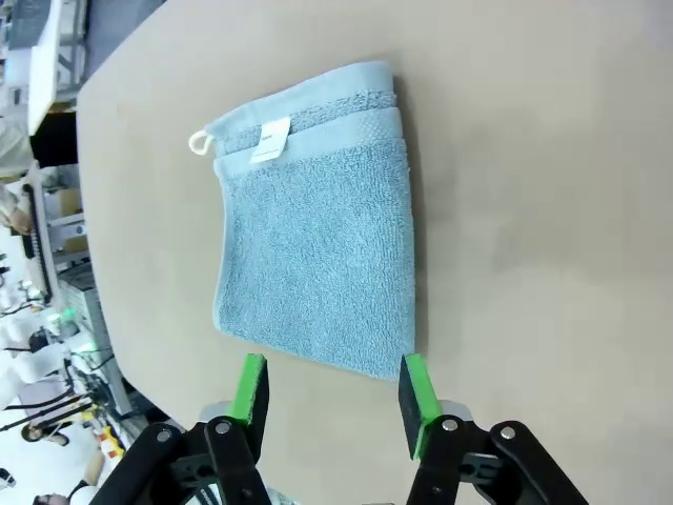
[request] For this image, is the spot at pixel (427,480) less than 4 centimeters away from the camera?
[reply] no
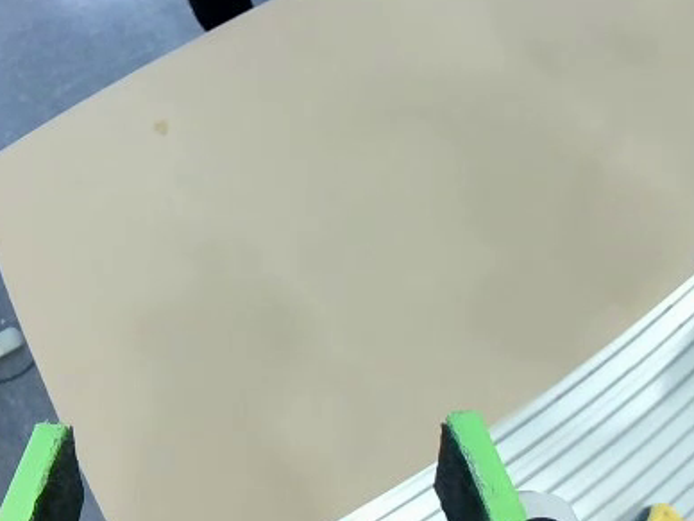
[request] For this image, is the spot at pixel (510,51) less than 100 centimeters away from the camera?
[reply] yes
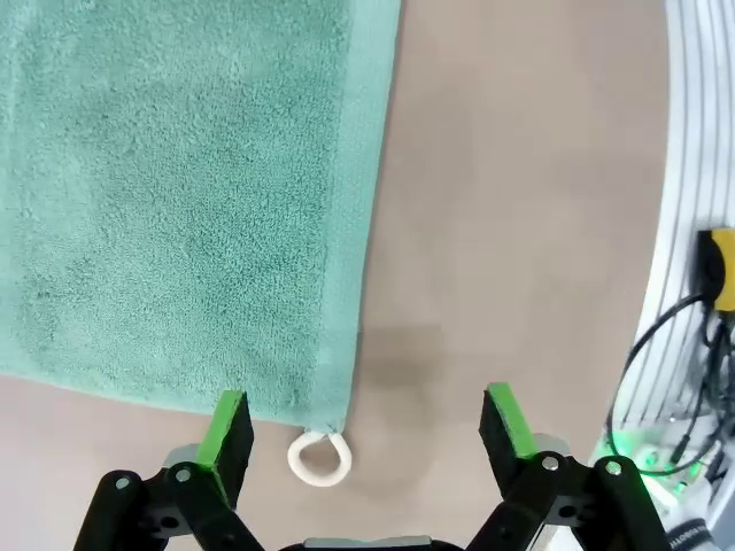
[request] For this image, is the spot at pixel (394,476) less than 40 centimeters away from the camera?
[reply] yes
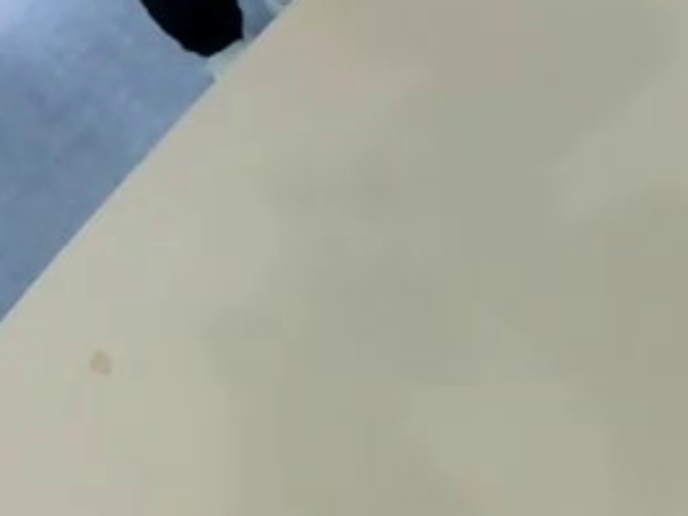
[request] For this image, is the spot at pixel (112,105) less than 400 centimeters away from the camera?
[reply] yes
